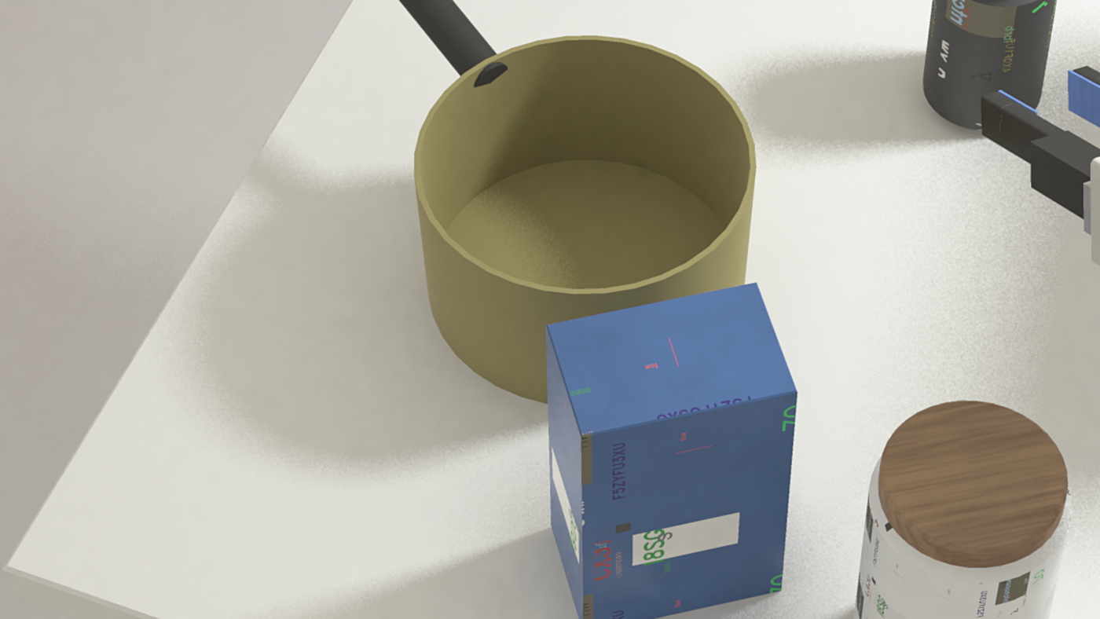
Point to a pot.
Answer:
(571, 188)

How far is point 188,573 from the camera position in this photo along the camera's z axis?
147.1 cm

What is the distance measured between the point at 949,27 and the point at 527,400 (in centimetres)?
29.8

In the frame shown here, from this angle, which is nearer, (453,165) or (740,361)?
(740,361)

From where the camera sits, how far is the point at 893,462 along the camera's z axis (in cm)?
132.3

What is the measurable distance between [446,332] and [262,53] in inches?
48.90

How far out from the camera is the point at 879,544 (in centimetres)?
133.0

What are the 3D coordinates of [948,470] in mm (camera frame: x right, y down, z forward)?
(173, 70, 1320)

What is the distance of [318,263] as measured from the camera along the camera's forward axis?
1.59 meters

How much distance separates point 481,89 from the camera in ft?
5.11

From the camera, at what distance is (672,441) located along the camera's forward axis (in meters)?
1.34

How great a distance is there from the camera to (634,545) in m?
1.40

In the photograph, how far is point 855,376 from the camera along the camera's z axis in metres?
1.54

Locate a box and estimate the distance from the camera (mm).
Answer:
(670, 454), 1347 mm

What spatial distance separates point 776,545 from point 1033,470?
0.508ft

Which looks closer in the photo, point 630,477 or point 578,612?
point 630,477

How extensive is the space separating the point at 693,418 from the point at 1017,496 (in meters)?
0.14

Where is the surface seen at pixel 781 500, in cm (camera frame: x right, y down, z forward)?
(10.6, 8.8, 139.8)

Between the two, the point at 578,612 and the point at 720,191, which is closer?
the point at 578,612
